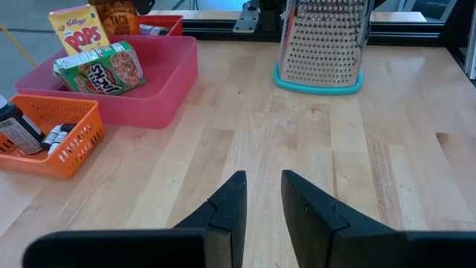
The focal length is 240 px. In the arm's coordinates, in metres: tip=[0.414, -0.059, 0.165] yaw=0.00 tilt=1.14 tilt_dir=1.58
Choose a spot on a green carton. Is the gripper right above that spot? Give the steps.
Green carton: at (100, 68)
Where the gripper would land: below the image
Offset right in the image ≈ -0.247 m
Offset up in the image ≈ 0.298 m
Image right, in the arm's axes = (cos(yaw), sin(yaw)) = (cos(0.00), sin(0.00)) = (1.000, 0.000)
Image up, in the arm's axes = (-sin(yaw), cos(yaw)) = (0.000, 1.000)
Move = offset right × image right + offset up × image up = -0.247 × (1.000, 0.000) + 0.298 × (0.000, 1.000) = (-0.247, 0.298) m
New position = tip + move = (0.414, -0.059) + (-0.247, 0.298) = (0.167, 0.239) m
Length of the move = √((-0.247)² + 0.298²) = 0.387 m
Lined up (within 0.02 m)? 0.387 ≥ 0.02, so no
